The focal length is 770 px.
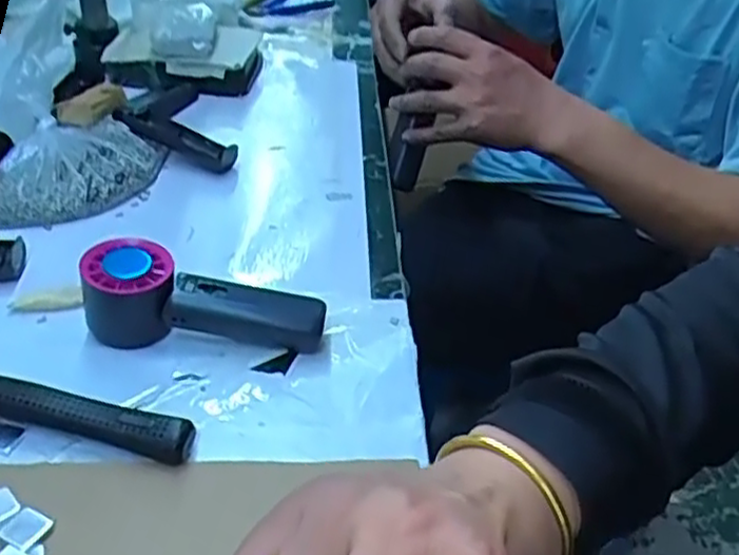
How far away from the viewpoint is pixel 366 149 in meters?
0.761

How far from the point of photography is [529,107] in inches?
27.43

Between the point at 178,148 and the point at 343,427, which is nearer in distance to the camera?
the point at 343,427

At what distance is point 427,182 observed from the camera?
39.65 inches

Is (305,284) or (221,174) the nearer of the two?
(305,284)

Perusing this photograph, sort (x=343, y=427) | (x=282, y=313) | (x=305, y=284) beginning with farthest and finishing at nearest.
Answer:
(x=305, y=284) → (x=282, y=313) → (x=343, y=427)

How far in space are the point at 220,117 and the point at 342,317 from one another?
34.4 centimetres

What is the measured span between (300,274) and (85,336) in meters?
0.162

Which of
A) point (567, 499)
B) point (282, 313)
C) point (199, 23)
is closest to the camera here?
point (567, 499)

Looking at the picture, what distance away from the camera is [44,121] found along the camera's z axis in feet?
2.260

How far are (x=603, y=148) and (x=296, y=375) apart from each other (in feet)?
1.196

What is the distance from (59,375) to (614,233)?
1.850 feet

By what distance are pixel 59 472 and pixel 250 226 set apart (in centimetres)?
26.7

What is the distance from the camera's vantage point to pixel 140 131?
700mm

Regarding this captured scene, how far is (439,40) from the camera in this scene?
2.410ft

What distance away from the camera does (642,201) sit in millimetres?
703

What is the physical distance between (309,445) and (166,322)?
0.129 meters

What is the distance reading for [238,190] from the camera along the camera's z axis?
682mm

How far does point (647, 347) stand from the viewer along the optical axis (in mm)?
334

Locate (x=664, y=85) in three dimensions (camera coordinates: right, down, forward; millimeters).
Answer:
(292, -189, 757)

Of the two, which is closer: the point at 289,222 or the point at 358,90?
the point at 289,222

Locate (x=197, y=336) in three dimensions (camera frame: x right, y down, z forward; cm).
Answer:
(-11.3, 3.9, 50.9)

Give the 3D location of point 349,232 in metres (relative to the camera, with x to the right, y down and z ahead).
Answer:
(-0.017, -0.037, 0.641)
